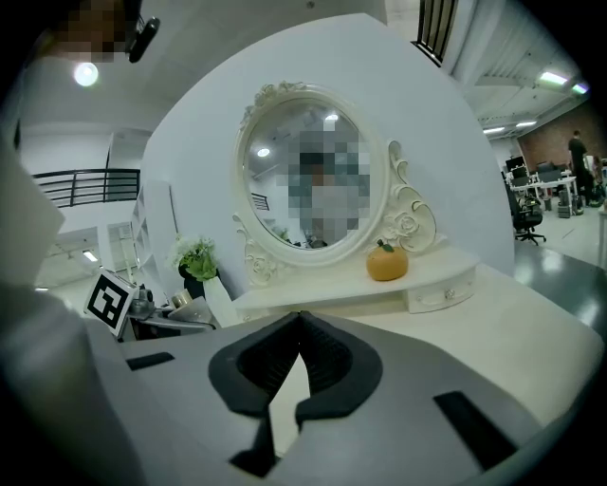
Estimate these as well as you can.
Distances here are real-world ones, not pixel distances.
I'd like to know the distance between pixel 372,201 and pixel 343,170. Answer: 137 mm
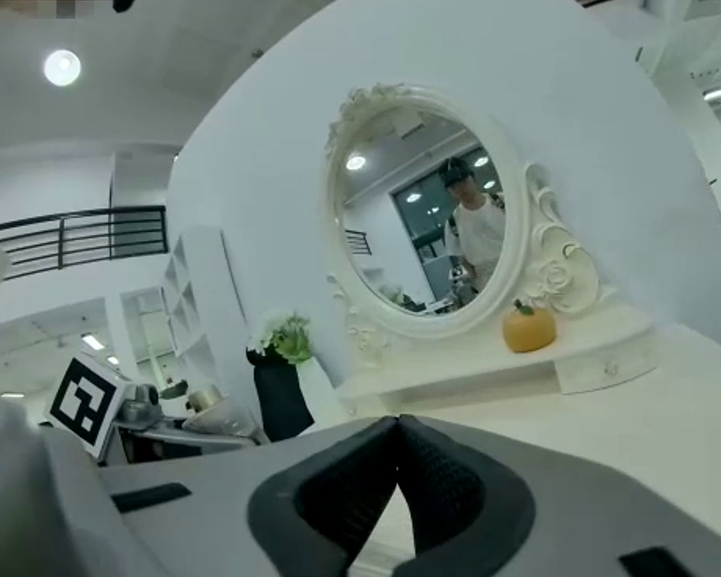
I'd like to know the distance between pixel 265,293 and pixel 411,362. Answer: 854 mm
